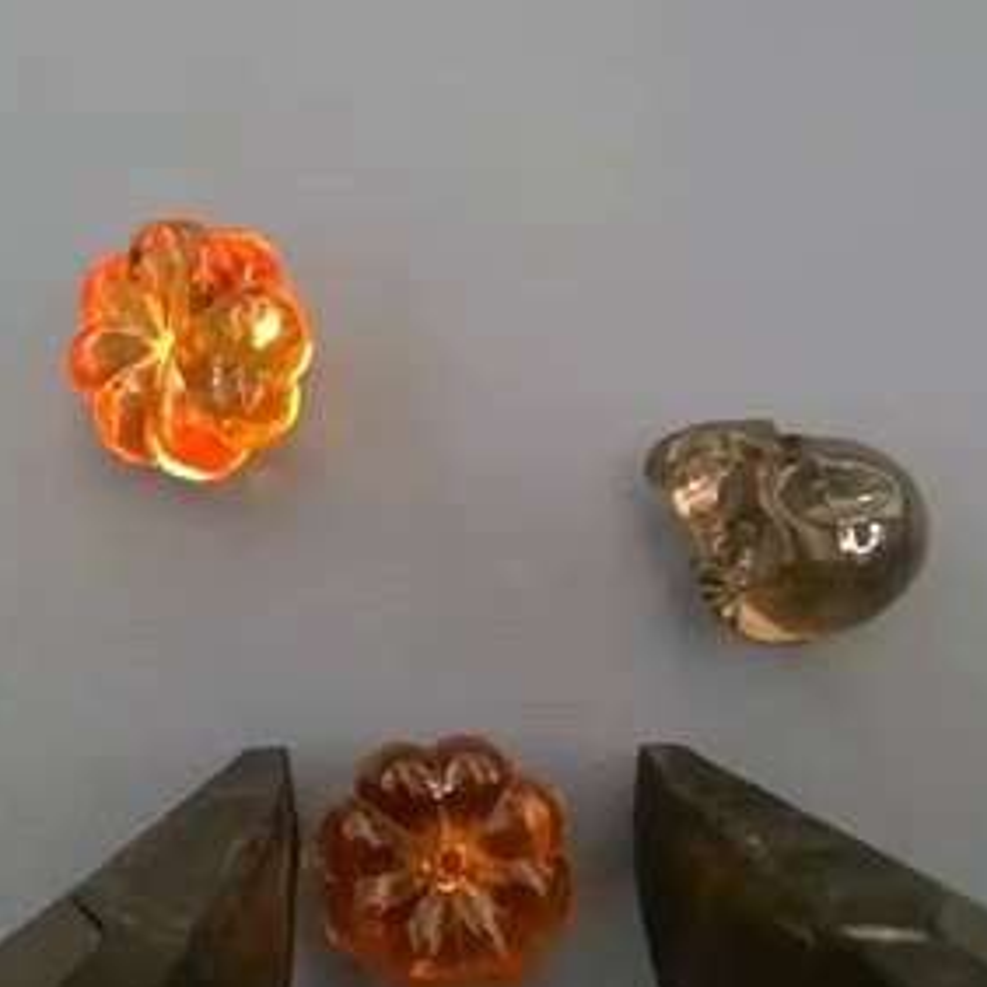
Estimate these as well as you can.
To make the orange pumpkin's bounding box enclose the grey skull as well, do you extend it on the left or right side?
right
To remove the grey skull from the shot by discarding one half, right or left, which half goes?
right
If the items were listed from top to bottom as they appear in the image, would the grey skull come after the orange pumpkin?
no
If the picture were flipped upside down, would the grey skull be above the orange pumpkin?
no
